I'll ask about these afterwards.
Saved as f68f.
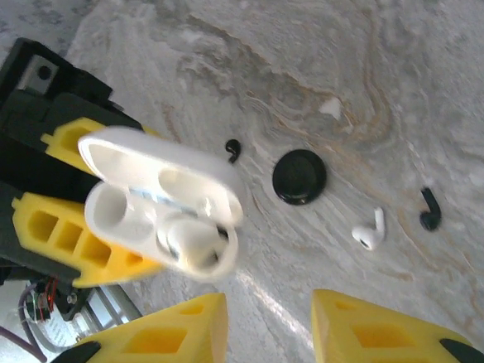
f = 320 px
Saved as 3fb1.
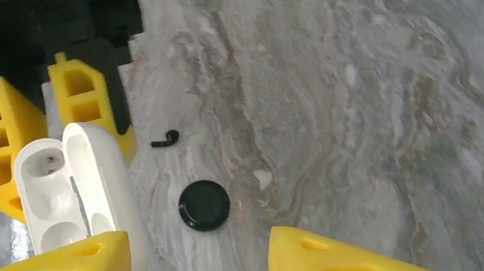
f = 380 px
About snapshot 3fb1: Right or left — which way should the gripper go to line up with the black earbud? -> left
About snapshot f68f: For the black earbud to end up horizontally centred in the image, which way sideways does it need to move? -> left
